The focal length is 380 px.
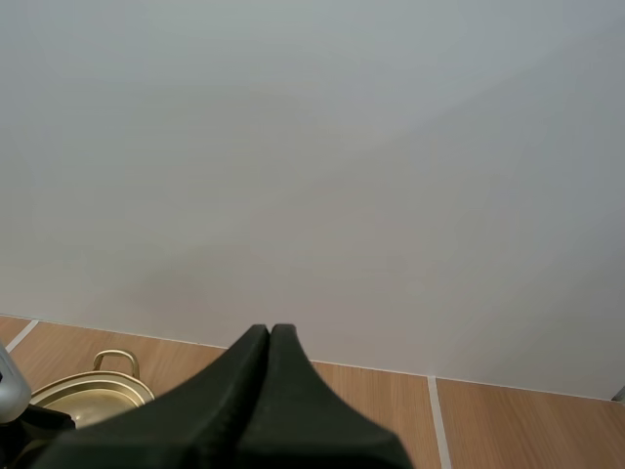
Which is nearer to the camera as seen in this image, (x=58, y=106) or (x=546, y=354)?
(x=58, y=106)

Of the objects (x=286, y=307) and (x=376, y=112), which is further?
(x=286, y=307)

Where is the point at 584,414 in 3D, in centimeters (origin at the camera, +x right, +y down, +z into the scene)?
(36.9, 24.2, 51.3)

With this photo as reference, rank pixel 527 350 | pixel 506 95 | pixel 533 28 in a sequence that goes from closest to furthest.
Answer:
pixel 533 28
pixel 506 95
pixel 527 350

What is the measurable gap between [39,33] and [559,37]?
16.91 inches

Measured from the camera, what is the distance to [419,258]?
1.398 ft

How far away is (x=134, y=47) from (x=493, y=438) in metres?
0.589

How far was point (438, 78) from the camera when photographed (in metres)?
0.313

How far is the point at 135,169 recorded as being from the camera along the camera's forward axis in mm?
401

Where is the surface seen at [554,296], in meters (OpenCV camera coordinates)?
(0.278, 0.068, 0.436)

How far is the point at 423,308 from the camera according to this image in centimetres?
47.1

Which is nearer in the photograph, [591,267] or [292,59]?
[292,59]

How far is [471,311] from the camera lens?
46.5 cm

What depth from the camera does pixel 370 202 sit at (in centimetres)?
39.1

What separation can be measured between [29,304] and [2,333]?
0.189ft

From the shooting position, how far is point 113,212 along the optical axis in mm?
440

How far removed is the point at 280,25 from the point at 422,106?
135mm

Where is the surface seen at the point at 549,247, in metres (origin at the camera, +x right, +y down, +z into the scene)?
(0.249, 0.010, 0.398)

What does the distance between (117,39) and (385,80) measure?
9.16 inches

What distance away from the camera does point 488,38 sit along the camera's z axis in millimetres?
291

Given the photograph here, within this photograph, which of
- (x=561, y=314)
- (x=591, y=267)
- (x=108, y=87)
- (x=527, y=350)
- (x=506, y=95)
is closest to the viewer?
(x=506, y=95)

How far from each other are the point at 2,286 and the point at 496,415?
28.46 inches

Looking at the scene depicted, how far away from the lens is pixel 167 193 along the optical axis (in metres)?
0.415
